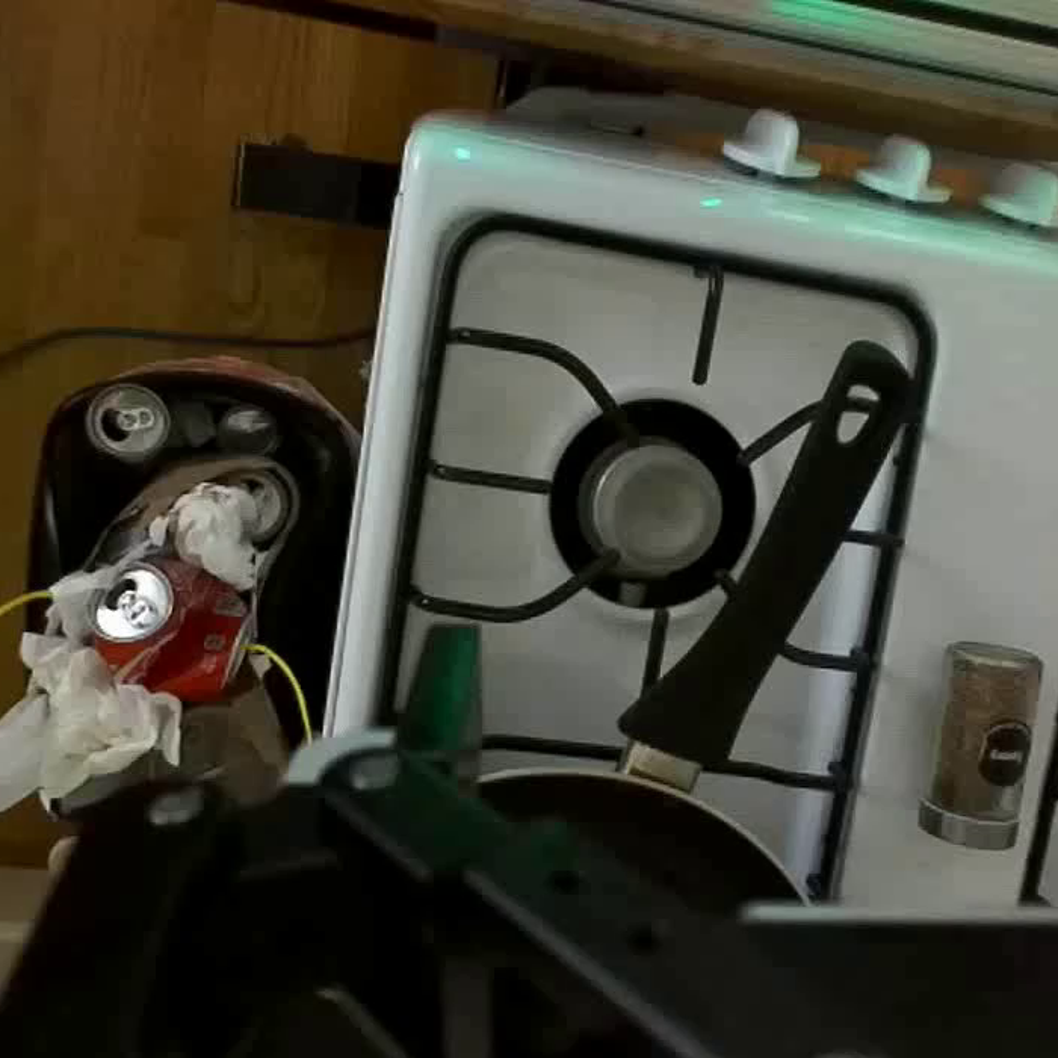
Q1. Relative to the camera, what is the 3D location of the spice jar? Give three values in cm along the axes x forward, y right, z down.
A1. (52.7, 19.9, 9.3)

